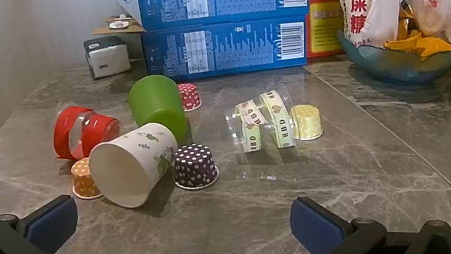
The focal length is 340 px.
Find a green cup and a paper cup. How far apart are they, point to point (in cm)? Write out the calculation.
Green cup: pixel (154, 97), depth ≈ 40.3 cm
Paper cup: pixel (126, 167), depth ≈ 29.7 cm
Gap in the image plane ≈ 7.1 cm
Depth gap = 40.3 − 29.7 = 10.6 cm
Distance = √(gap in the image plane² + depth gap²) = √(7.1² + 10.6²) = 12.8 cm
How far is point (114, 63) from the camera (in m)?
0.682
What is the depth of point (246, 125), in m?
0.350
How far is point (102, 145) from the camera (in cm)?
29.8
